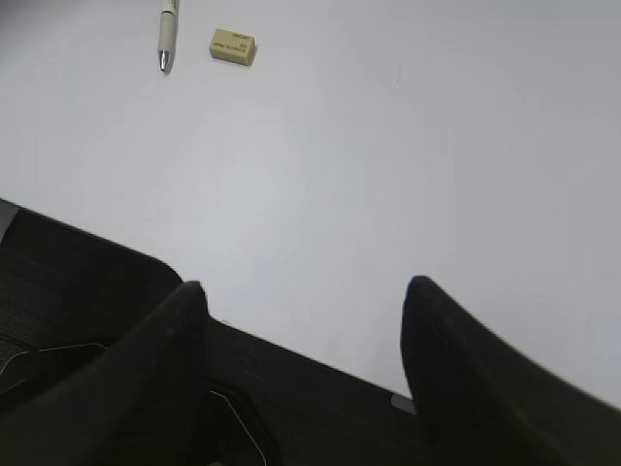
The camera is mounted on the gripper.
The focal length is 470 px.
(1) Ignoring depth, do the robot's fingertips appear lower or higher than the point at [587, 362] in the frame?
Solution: Higher.
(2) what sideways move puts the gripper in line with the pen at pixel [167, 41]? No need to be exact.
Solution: 107 mm to the left.
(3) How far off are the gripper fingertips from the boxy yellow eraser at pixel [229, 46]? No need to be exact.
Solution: 312 mm.
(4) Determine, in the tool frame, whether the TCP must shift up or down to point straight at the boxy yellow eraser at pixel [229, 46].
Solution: Up.
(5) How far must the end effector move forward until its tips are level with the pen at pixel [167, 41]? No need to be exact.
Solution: 313 mm.
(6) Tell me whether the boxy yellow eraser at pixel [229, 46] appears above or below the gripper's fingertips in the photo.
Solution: Above.
